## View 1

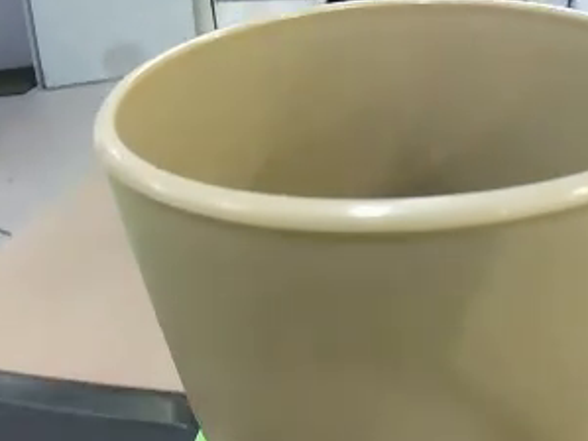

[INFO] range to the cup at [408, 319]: 2.6 in.
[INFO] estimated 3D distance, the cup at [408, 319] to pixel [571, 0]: 154.6 in.
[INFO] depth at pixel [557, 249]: 2.4 in.
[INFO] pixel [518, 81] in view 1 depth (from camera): 4.6 in.
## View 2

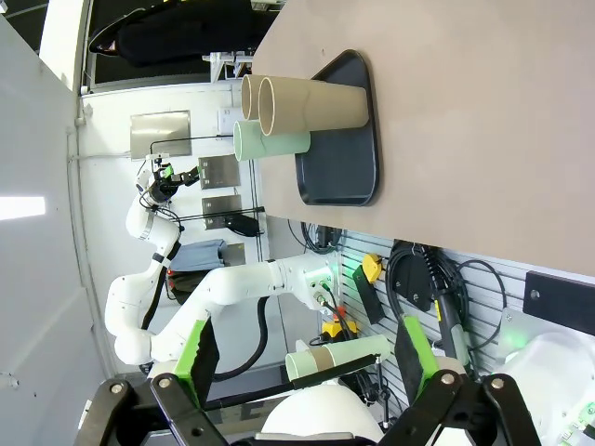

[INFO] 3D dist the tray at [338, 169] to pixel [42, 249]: 122.3 in.
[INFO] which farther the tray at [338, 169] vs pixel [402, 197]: The tray at [338, 169].
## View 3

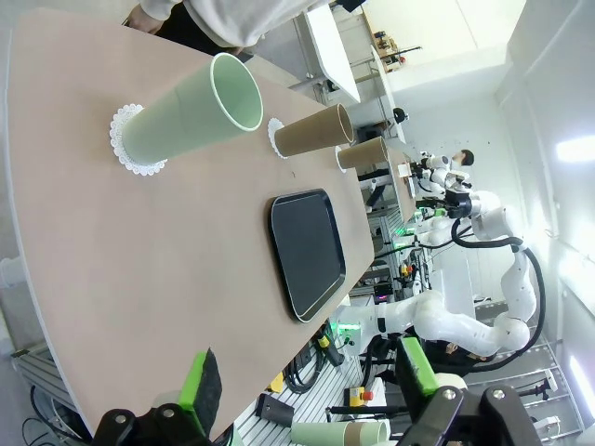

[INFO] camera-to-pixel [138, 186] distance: 14.8 in.
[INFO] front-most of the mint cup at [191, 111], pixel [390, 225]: The mint cup at [191, 111].
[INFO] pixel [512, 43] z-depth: 122.5 in.
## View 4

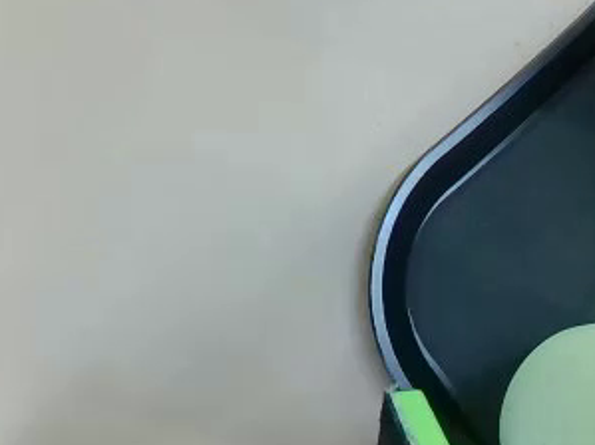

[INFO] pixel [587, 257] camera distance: 9.9 in.
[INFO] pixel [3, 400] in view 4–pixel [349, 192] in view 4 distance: 5.7 in.
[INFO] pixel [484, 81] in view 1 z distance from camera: 4.7 in.
